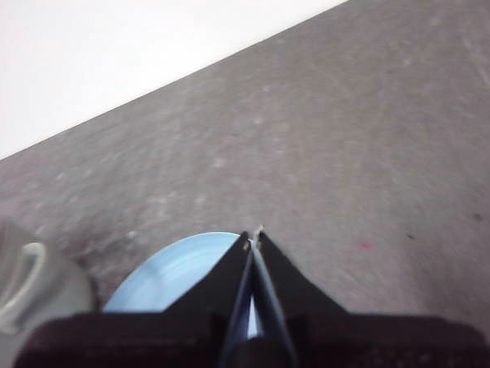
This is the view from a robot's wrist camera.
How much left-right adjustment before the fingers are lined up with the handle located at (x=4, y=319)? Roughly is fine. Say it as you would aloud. eighteen centimetres left
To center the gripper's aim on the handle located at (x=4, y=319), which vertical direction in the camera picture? down
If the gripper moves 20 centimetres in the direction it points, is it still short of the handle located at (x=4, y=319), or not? no
